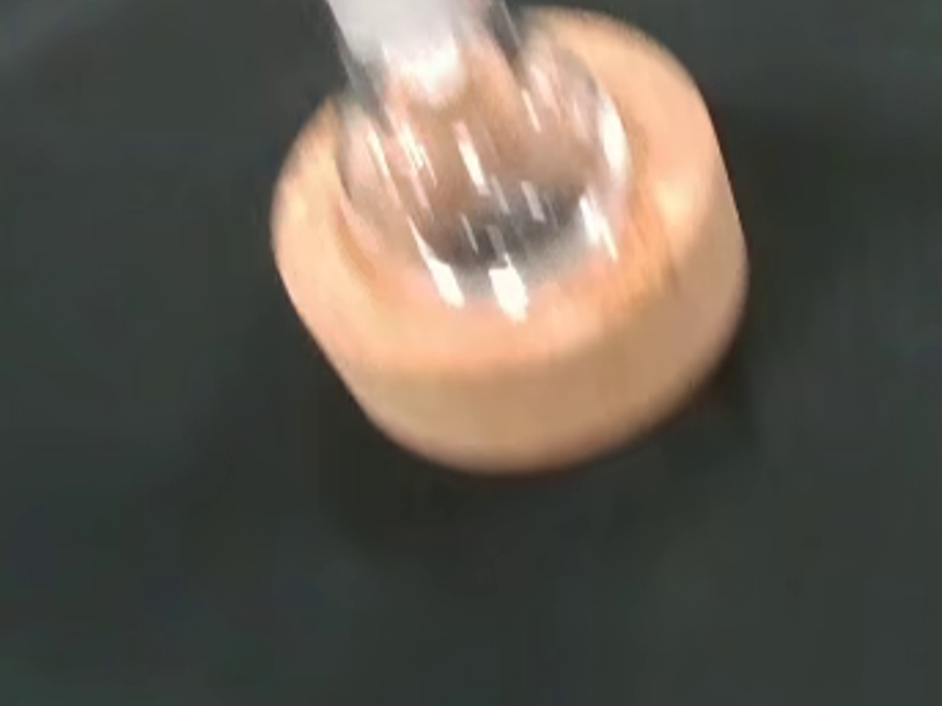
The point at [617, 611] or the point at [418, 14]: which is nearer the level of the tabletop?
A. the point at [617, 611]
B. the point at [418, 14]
A
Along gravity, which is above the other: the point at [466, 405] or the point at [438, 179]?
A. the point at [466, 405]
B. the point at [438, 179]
B
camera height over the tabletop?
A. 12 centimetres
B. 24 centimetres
B
